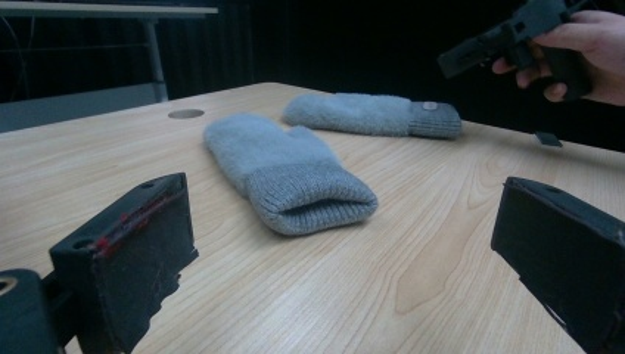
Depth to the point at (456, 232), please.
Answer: 22.0 centimetres from the camera.
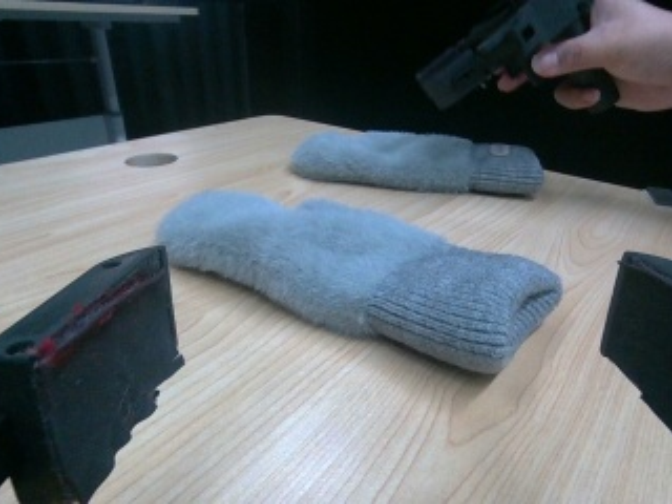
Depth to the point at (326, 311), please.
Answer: 21.2 centimetres from the camera.
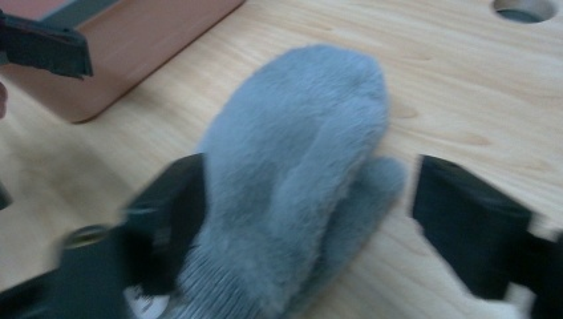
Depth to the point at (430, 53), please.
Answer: 24.9 centimetres from the camera.
